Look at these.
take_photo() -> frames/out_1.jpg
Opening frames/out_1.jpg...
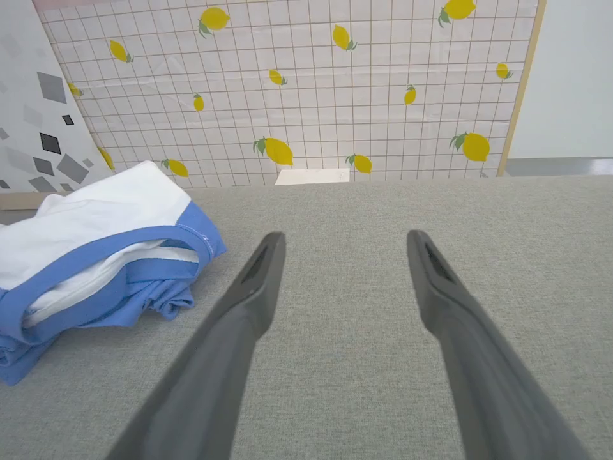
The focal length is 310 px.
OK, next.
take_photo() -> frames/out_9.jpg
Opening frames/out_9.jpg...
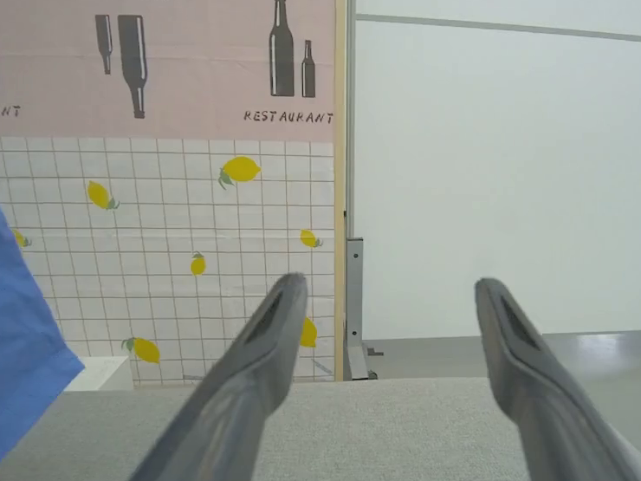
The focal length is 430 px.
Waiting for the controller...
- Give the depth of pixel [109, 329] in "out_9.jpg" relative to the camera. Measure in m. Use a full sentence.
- The depth of pixel [109, 329] in "out_9.jpg" is 0.984m.
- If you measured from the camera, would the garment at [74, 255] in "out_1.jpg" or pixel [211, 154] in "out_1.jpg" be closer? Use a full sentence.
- Of the garment at [74, 255] in "out_1.jpg" and pixel [211, 154] in "out_1.jpg", the shallower in depth is the garment at [74, 255] in "out_1.jpg".
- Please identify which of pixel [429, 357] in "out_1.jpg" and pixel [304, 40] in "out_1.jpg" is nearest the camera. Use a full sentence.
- When pixel [429, 357] in "out_1.jpg" and pixel [304, 40] in "out_1.jpg" are compared by distance to the camera, the closer is pixel [429, 357] in "out_1.jpg".
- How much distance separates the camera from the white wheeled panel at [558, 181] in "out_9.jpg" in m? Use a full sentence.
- Measured from the camera, the white wheeled panel at [558, 181] in "out_9.jpg" is 1.048m away.
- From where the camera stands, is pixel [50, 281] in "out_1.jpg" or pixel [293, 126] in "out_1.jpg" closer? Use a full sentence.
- Between pixel [50, 281] in "out_1.jpg" and pixel [293, 126] in "out_1.jpg", the one more in the foreground is pixel [50, 281] in "out_1.jpg".
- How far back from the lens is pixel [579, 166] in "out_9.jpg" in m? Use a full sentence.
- In camera coordinates, pixel [579, 166] in "out_9.jpg" has a depth of 1.036m.
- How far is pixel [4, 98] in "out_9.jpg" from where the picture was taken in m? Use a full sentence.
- The distance between the lens and pixel [4, 98] in "out_9.jpg" is 0.874m.
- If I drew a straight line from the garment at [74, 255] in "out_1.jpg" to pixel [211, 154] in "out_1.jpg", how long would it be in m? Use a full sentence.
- From the garment at [74, 255] in "out_1.jpg" to pixel [211, 154] in "out_1.jpg" it is 0.799m.
